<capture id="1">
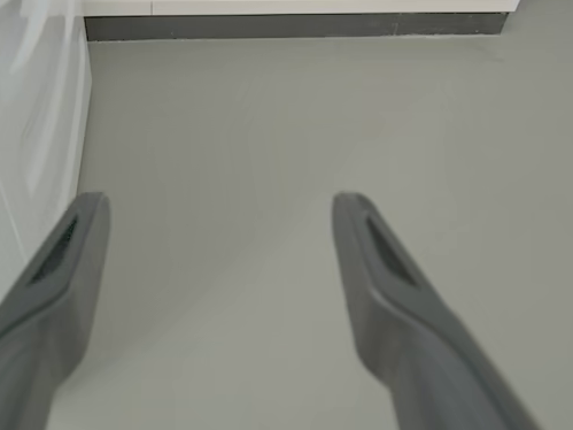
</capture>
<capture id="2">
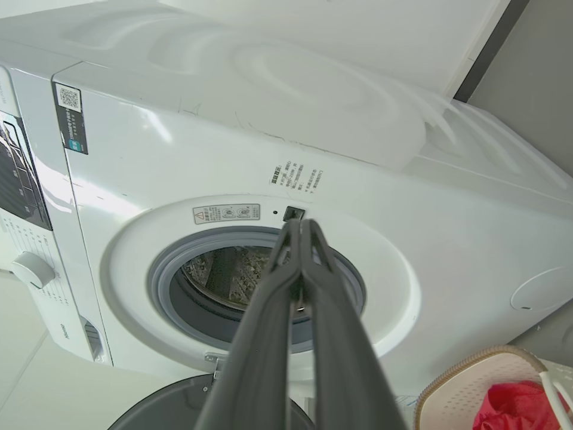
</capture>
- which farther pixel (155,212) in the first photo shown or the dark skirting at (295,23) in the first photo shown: The dark skirting at (295,23) in the first photo shown.
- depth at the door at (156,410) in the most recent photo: 53.9 cm.
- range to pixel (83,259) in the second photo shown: 39.9 cm.
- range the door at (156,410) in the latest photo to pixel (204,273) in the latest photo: 26.6 cm.
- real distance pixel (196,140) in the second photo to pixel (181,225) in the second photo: 13.4 cm.
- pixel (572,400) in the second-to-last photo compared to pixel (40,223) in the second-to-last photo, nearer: Pixel (40,223) in the second-to-last photo.
